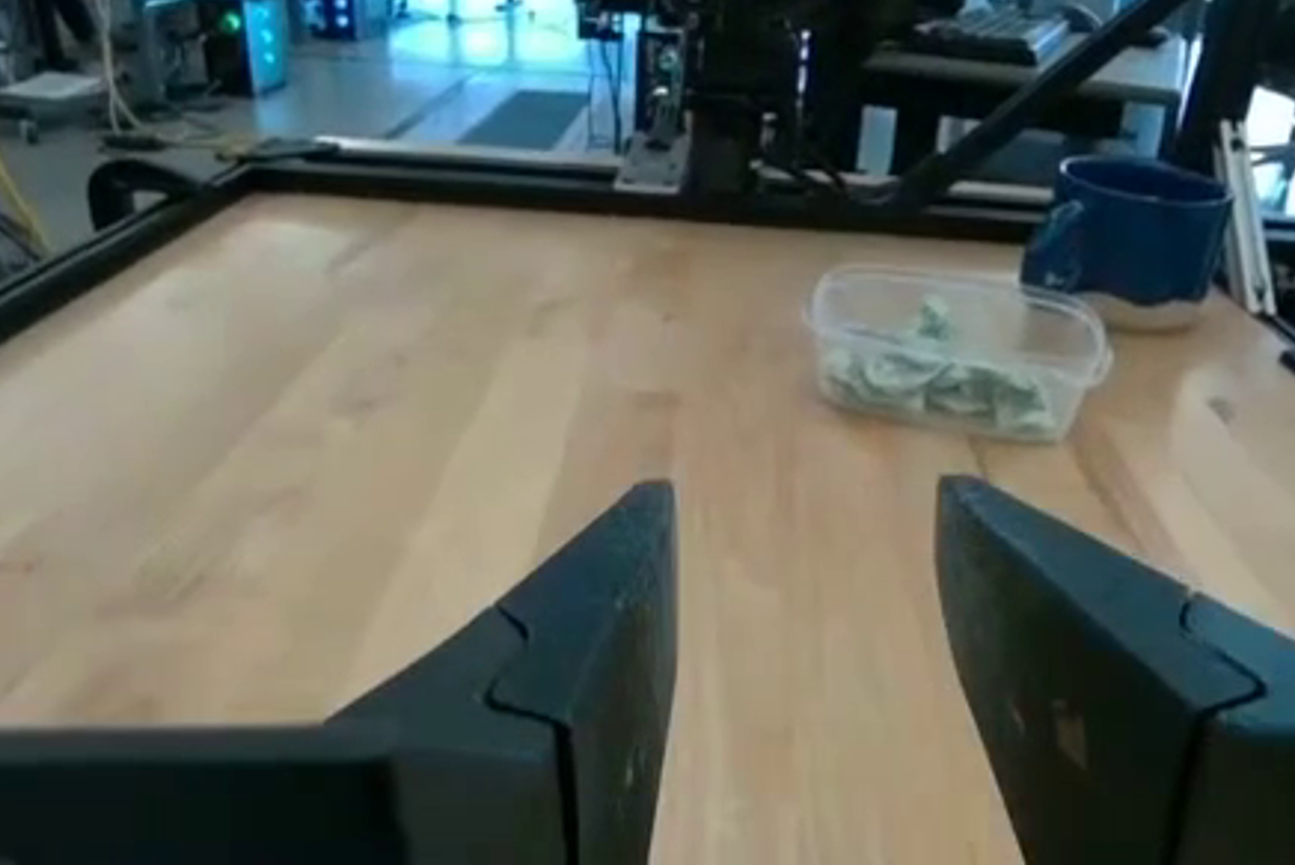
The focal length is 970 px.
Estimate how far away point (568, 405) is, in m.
0.460
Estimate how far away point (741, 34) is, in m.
0.684
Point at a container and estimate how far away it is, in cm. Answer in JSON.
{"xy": [957, 364], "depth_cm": 45.8}
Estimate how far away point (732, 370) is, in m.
0.507
